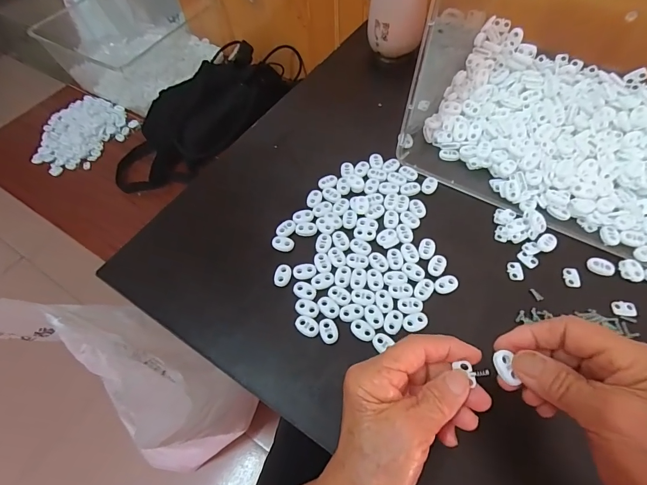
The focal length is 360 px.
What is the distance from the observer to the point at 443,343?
0.23 m

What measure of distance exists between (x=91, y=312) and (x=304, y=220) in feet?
1.52

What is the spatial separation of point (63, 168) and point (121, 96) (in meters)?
0.21

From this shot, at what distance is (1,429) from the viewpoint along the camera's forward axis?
1.05 m

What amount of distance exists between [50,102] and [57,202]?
28.2cm

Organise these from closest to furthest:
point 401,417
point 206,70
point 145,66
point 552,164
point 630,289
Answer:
point 401,417
point 630,289
point 552,164
point 206,70
point 145,66

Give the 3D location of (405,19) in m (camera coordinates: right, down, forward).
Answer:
(0.108, -0.295, 0.478)

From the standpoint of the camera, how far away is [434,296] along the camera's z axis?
1.105 ft

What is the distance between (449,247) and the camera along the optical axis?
36.2 cm

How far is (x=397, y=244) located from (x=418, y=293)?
2.19 inches

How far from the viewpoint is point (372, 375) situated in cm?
21.7

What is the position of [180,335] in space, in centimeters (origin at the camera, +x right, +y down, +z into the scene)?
(-12.8, 8.3, 32.5)

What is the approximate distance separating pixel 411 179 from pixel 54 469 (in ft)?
5.06

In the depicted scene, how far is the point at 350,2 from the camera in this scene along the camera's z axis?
66.7 centimetres

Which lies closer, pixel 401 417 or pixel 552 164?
pixel 401 417

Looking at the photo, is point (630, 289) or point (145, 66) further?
point (145, 66)

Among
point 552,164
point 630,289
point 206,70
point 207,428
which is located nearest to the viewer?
point 630,289

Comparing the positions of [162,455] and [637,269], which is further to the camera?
[162,455]

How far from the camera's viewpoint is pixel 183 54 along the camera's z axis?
90.1 centimetres

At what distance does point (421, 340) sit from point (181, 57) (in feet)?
3.08

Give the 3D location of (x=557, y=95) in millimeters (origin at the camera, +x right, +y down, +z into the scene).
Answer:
(252, -159, 390)

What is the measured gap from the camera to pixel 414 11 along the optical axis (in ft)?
1.55

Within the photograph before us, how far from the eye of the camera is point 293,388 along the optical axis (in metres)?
0.30
